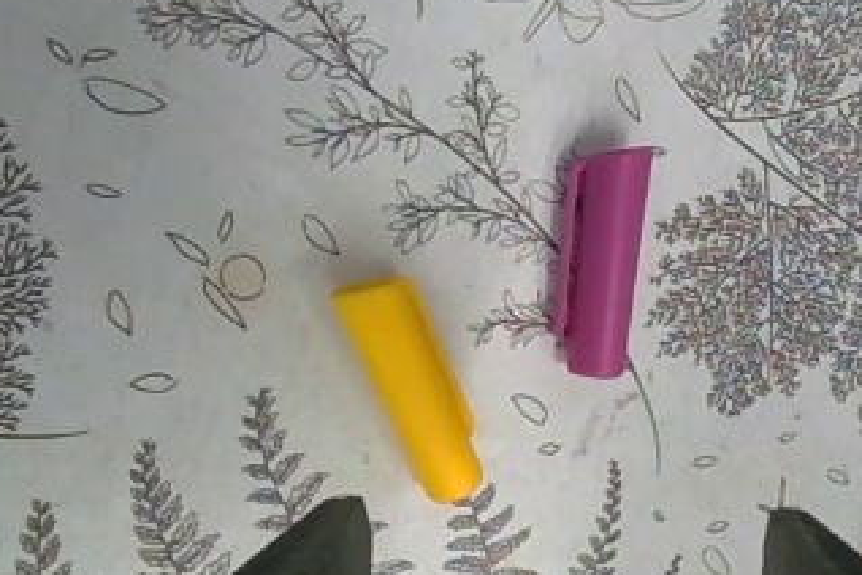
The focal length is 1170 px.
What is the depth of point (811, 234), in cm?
24.1
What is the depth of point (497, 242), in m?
0.206
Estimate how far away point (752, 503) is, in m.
0.250
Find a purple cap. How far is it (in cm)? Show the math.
Pixel: (605, 261)
Edge pixels: (582, 374), (611, 151)
Size in the image = √((611 - 582)² + (374 - 151)²) = 225 px
Real size ≈ 4.0 cm
Distance from the camera = focal length × real size / size in the image = 1170 × 4.0 / 225 = 20.8 cm
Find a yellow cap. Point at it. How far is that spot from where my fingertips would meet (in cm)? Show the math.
Where the fingertips would meet: at (574, 532), depth ≈ 14.9 cm
Yellow cap: at (407, 389), depth ≈ 19.3 cm
Forward = object depth - fingertip depth = 19.3 - 14.9 = 4.4 cm
Right of the fingertips ≈ -2.8 cm
Down from the fingertips ≈ -1.8 cm
Distance = √(forward² + right² + down²) = √(4.4² + (-2.8)² + (-1.8)²) = 5.5 cm
